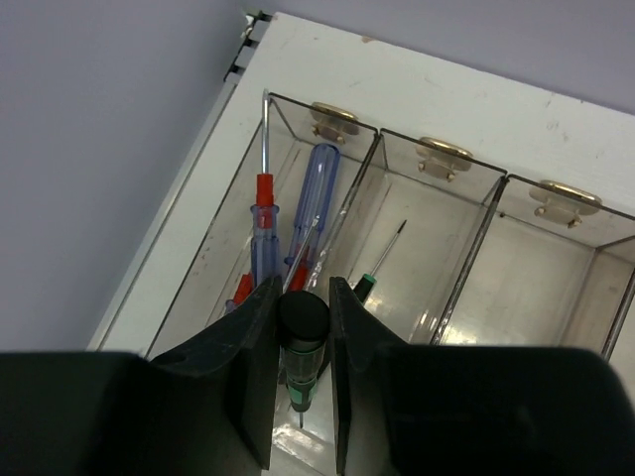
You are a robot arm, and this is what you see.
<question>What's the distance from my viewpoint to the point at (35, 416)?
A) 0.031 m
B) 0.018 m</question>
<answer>A</answer>
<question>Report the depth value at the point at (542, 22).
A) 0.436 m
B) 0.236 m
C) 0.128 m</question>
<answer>B</answer>
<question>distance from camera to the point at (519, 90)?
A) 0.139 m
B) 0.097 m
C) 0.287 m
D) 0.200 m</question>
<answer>C</answer>
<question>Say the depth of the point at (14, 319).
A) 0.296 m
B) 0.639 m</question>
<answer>A</answer>
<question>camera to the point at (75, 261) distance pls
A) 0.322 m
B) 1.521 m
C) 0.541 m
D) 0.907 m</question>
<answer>A</answer>
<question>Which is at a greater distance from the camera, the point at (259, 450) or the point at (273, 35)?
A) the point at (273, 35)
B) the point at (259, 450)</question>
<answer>A</answer>
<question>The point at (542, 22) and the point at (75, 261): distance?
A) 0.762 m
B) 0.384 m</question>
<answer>B</answer>
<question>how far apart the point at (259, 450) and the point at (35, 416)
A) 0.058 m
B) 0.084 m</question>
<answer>B</answer>
